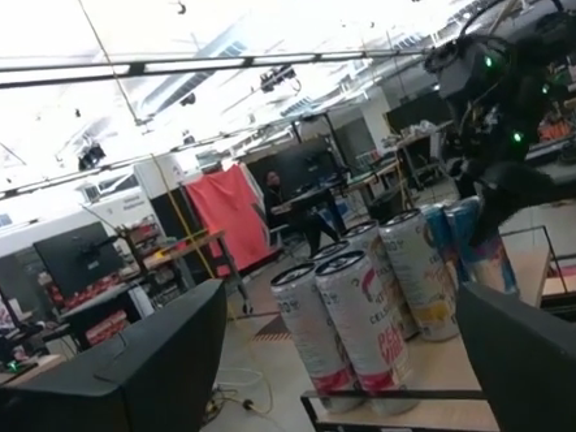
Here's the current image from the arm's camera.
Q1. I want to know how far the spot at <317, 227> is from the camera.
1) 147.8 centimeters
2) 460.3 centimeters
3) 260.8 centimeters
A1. 2) 460.3 centimeters

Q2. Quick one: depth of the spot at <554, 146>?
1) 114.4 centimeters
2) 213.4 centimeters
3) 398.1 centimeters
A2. 1) 114.4 centimeters

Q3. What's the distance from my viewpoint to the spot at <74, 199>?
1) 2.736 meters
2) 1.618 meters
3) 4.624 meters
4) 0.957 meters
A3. 3) 4.624 meters

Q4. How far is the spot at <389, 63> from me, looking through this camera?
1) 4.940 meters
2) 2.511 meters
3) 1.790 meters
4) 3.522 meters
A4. 1) 4.940 meters

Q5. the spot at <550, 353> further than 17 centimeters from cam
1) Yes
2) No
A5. 2) No

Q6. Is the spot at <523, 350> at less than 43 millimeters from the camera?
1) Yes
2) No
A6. 2) No

